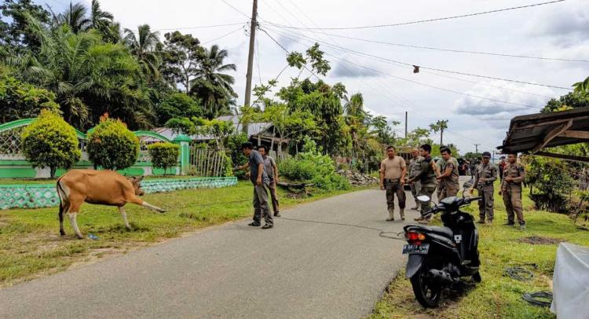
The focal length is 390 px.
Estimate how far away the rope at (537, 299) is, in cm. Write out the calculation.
Endpoints: (522, 298), (552, 298)
Actual size ≈ 32.7 cm
Apparent size = 552 − 522 = 30 px
Depth = focal length × actual size / apparent size = 390 × 32.7 / 30 = 425.1 cm
